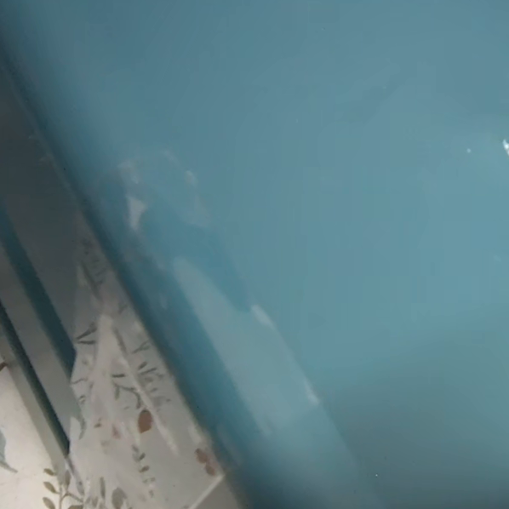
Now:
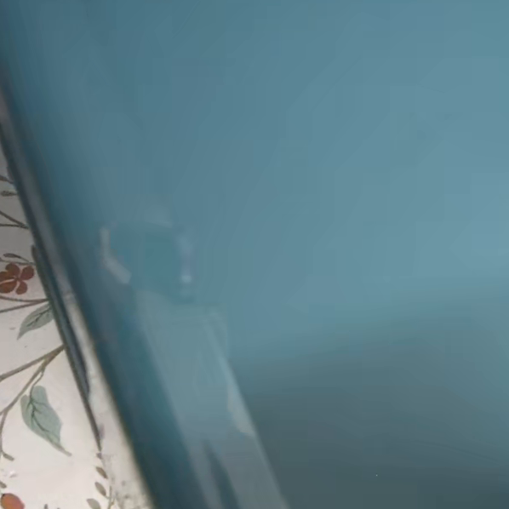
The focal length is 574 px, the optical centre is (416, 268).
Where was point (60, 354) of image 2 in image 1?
[2, 371]
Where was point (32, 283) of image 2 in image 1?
out of view
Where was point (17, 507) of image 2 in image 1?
out of view
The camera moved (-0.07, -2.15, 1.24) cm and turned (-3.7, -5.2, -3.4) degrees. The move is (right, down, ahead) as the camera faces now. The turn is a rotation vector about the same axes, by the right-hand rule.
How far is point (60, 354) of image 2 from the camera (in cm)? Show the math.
In image 1: (2, 371)
Lens distortion: small, but non-square pixels can throw off triangulation
Depth ≈ 26.6 cm
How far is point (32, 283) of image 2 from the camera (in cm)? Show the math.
In image 1: out of view, so can't triangulate
Depth ≈ 27.3 cm
